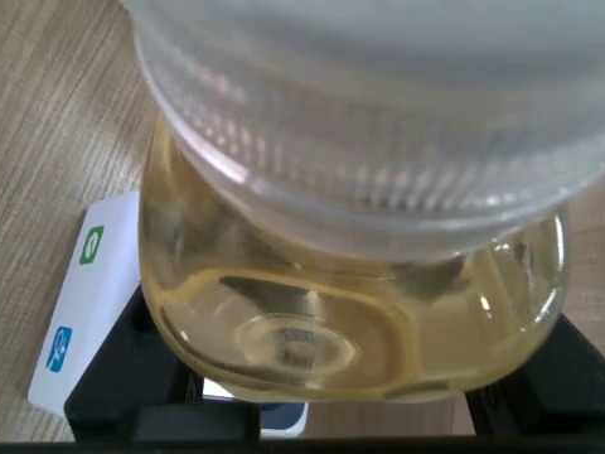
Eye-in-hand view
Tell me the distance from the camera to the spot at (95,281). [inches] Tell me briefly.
Approximately 6.5 inches.

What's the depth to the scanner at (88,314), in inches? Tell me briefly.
Maybe 6.3 inches.

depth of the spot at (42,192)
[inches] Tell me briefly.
About 7.5 inches from the camera.

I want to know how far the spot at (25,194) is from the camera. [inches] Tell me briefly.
Roughly 7.4 inches from the viewpoint.

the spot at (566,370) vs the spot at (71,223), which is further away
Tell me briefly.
Looks like the spot at (71,223).

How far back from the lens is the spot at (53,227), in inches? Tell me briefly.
7.6 inches, roughly.

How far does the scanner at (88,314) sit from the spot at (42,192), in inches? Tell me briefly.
Roughly 2.9 inches in a straight line.

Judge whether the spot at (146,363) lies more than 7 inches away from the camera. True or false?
false

